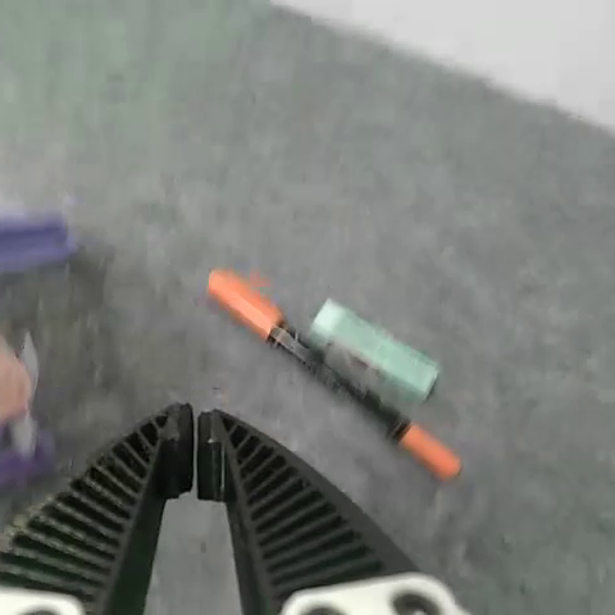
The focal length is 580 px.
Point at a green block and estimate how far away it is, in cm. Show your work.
Pixel: (404, 368)
Edges: (316, 315), (432, 386)
Size in the image = √((432 - 316)² + (386 - 315)²) = 136 px
Physical size ≈ 6.2 cm
Depth = focal length × physical size / size in the image = 580 × 6.2 / 136 = 26.4 cm
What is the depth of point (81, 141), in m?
0.335
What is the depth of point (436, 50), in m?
0.407
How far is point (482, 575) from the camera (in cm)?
23.5
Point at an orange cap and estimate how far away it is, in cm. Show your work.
Pixel: (231, 288)
Edges: (210, 273), (274, 327)
Size in the image = √((274 - 210)² + (327 - 273)²) = 84 px
Physical size ≈ 4.2 cm
Depth = focal length × physical size / size in the image = 580 × 4.2 / 84 = 29.0 cm
